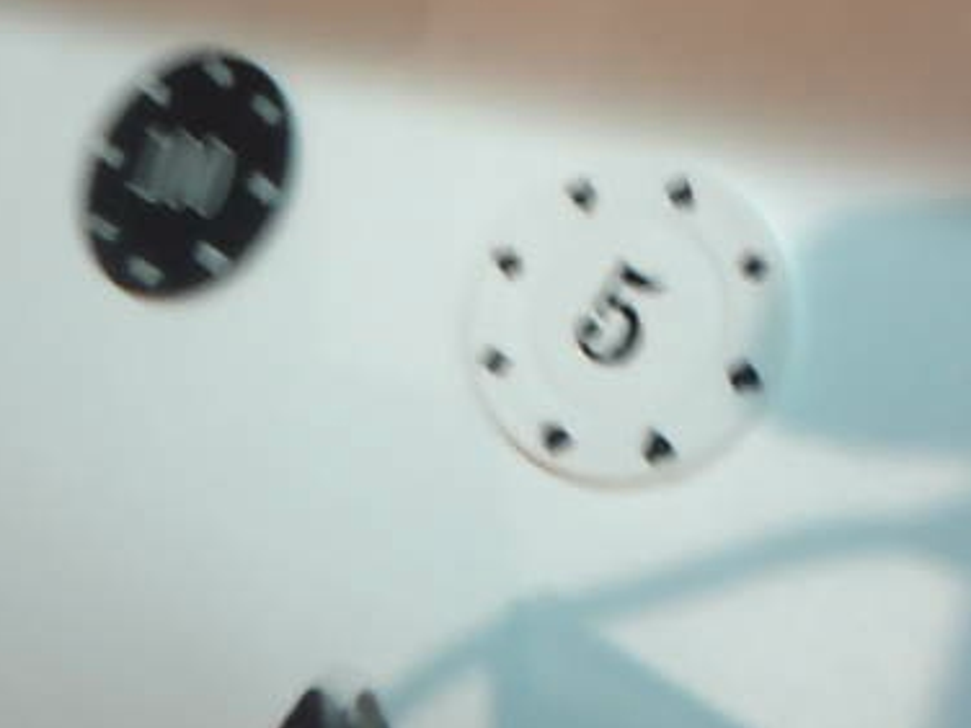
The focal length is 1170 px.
Q1. Before the grasp: does the black chip fit within a 2 cm grip aperture?
A1. no

Q2. I'd like the distance from the camera to the black chip.
A2. approx. 17.5 cm

